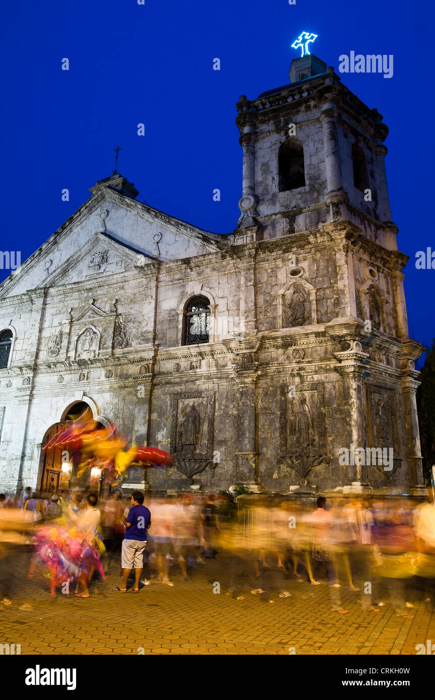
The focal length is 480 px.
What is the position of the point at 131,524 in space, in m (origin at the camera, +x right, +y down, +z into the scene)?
(-1.42, 2.88, 7.95)

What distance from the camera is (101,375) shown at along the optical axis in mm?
18578

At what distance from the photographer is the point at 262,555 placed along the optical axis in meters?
11.4

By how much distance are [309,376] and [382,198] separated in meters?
8.59

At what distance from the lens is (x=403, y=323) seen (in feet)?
54.6

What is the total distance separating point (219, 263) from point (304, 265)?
10.4 feet

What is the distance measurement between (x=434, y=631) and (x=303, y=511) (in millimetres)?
6847

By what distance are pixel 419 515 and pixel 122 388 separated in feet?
40.8

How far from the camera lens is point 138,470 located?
16.5 meters

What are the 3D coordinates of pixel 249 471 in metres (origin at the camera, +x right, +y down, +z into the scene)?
(0.94, 3.61, 14.30)

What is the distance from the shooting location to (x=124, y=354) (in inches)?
712

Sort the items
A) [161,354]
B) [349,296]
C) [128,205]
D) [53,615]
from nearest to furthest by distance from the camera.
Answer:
[53,615], [349,296], [161,354], [128,205]

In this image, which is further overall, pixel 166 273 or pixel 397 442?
pixel 166 273

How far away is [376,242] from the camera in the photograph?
17.0m

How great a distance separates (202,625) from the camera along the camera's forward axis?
602 cm

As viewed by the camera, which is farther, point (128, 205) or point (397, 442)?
point (128, 205)

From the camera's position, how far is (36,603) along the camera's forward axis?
7043 mm

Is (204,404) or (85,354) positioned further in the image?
(85,354)

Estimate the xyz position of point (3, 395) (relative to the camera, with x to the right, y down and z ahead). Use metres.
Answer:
(-9.33, 1.99, 21.00)

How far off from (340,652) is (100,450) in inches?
536

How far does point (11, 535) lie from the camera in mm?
13539

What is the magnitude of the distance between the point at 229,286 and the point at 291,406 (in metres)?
4.89

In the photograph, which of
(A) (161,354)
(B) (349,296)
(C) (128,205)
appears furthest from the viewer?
(C) (128,205)
